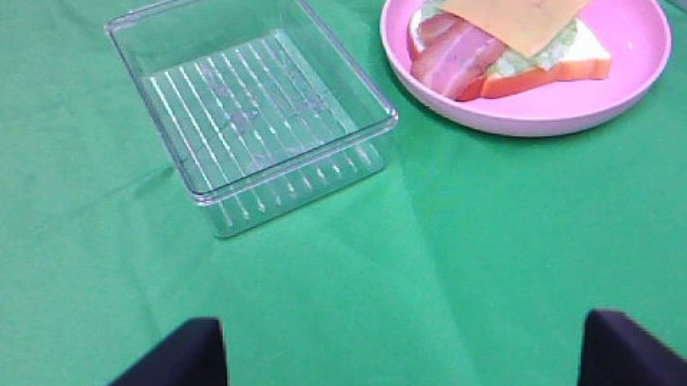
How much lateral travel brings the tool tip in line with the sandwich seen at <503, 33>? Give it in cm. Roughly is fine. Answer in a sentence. It's 8cm to the right.
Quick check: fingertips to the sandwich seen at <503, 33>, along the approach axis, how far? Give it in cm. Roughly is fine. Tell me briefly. 41cm.
